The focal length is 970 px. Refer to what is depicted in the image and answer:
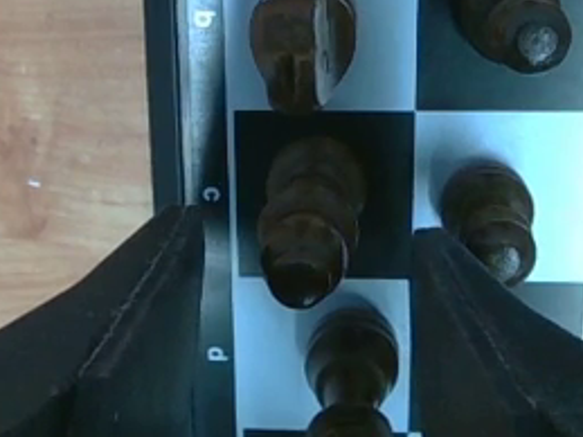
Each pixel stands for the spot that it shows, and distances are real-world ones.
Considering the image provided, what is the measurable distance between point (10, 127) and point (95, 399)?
0.120 metres

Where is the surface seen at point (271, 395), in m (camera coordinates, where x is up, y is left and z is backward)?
(-0.033, 0.004, -0.189)

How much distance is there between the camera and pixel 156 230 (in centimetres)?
13.5

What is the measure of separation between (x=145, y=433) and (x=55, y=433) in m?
0.033

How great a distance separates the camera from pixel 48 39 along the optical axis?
7.23 inches

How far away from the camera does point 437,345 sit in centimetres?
11.3

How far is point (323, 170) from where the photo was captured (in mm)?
161

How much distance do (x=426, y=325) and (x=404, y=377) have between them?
0.060 m

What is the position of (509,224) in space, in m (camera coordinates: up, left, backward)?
(-0.001, -0.035, -0.158)

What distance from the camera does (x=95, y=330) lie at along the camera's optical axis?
0.097 metres

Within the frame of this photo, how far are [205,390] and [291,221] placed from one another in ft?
0.178

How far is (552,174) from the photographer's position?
0.169 m

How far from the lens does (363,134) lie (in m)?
0.169

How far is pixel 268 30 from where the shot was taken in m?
0.132

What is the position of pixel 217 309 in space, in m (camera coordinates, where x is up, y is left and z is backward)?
(-0.017, 0.014, -0.184)

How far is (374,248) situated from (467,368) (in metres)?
0.082

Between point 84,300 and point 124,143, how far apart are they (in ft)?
0.287

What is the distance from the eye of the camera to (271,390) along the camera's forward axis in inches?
7.42
